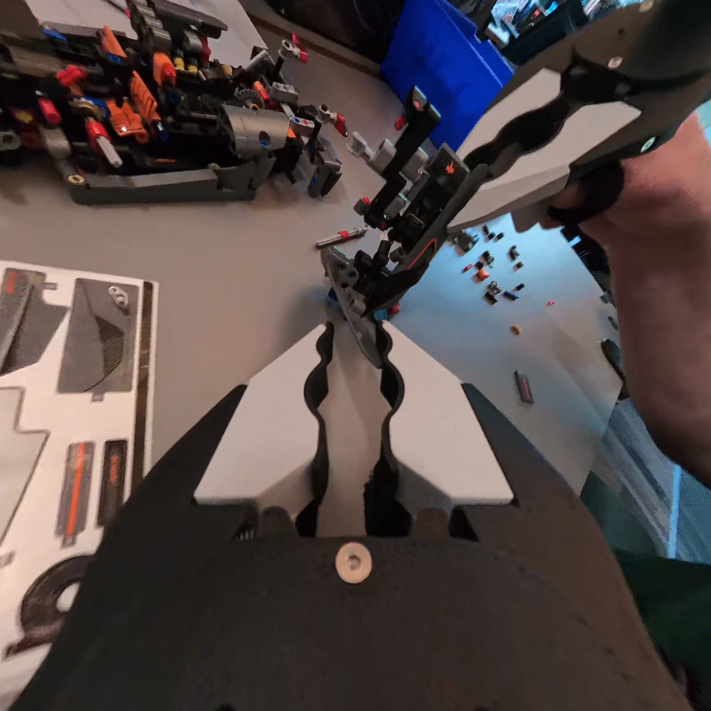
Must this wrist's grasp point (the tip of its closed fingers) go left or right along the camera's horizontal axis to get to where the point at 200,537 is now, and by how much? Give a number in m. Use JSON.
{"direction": "left", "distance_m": 0.029}

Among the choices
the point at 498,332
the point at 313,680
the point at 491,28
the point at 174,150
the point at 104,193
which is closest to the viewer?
the point at 313,680

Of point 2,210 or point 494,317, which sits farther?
point 494,317

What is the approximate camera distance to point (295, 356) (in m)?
0.107

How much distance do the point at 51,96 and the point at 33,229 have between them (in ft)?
0.188

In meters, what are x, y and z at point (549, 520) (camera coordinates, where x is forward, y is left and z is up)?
(0.058, -0.038, -0.032)

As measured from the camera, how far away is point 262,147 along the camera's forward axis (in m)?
0.184

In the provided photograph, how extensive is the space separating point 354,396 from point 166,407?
0.102 metres

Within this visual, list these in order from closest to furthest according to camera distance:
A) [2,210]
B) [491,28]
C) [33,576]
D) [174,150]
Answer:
[33,576] < [2,210] < [174,150] < [491,28]

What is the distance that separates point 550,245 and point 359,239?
48.1 centimetres

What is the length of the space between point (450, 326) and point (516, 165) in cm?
13.9

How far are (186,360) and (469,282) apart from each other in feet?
0.968

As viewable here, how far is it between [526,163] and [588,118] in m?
0.036

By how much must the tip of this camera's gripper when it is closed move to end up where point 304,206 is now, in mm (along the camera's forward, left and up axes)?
(92, 41, 106)

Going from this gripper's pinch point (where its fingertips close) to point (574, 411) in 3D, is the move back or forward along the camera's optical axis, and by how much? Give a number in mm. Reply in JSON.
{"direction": "forward", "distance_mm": 185}

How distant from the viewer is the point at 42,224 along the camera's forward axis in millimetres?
139

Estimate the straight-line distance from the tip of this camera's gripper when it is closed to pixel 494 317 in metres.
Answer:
0.238

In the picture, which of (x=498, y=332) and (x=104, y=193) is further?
(x=498, y=332)

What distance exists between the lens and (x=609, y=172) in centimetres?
16.4

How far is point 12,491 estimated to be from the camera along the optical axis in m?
0.102

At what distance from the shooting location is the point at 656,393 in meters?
0.289

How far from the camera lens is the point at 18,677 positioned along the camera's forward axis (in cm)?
8.8

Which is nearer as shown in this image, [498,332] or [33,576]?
[33,576]

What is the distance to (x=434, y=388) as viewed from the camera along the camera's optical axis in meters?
0.092

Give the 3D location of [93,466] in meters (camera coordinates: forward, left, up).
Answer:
(0.115, 0.101, -0.043)

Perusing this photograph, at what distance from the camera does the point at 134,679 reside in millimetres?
38

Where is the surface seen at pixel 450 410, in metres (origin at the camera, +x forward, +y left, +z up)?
(0.084, -0.027, -0.015)
